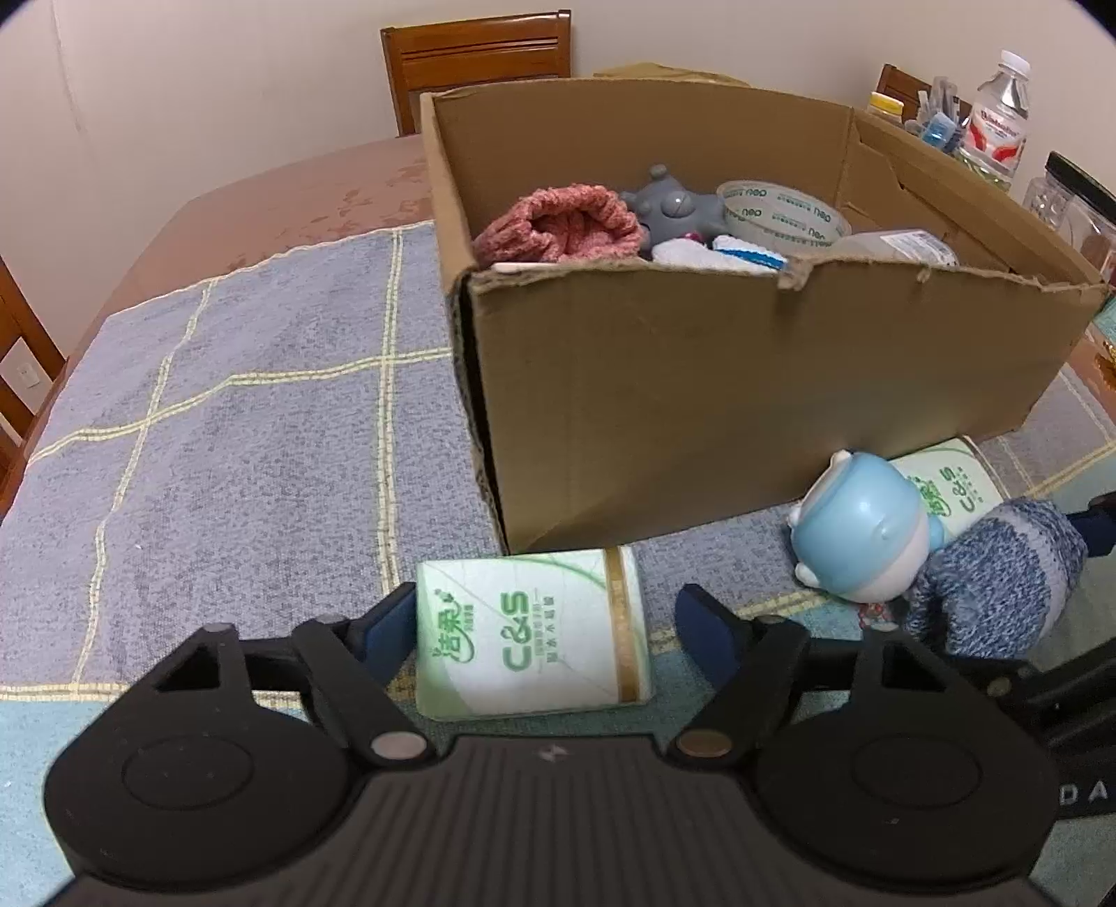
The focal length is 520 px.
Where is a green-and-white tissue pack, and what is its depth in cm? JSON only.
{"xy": [533, 631], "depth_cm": 13.4}
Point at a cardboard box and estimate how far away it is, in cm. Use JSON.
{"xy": [698, 391], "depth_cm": 11.4}
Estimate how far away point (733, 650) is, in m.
0.104
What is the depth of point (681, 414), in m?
0.119
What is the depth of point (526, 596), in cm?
13.8
